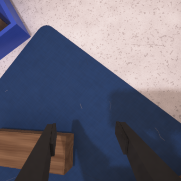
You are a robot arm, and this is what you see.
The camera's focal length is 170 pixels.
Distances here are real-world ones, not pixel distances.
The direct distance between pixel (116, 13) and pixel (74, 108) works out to 115 mm.
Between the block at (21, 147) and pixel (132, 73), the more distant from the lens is pixel (132, 73).
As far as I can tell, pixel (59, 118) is 188 mm from the camera.
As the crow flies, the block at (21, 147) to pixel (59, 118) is 50 mm.
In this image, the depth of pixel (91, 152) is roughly 176 mm.
